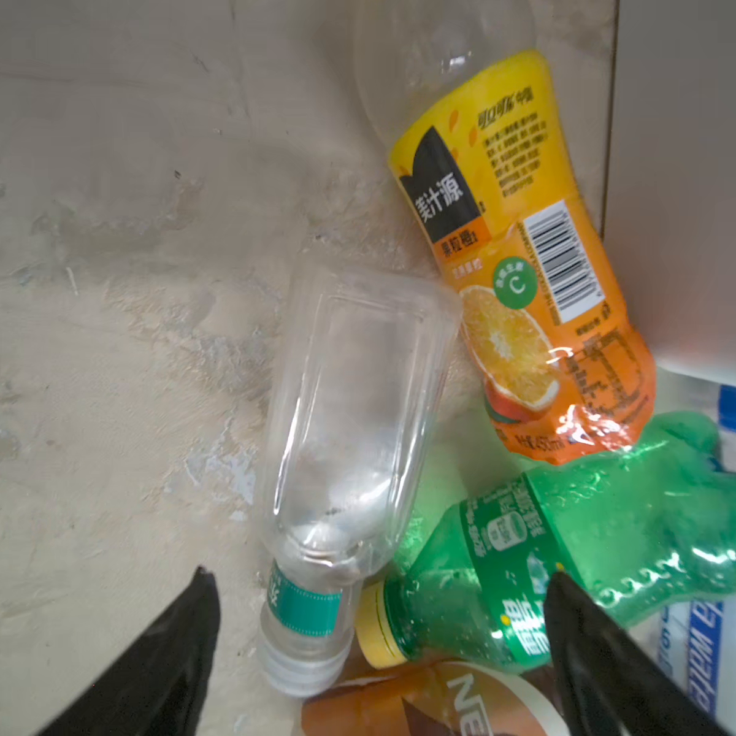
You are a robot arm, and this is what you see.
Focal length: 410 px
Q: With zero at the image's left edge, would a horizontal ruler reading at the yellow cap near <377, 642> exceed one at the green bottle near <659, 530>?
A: no
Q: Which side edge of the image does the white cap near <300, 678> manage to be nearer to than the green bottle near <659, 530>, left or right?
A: left
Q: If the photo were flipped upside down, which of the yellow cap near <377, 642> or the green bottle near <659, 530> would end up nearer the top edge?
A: the yellow cap
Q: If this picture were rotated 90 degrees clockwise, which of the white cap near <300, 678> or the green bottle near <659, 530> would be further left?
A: the white cap
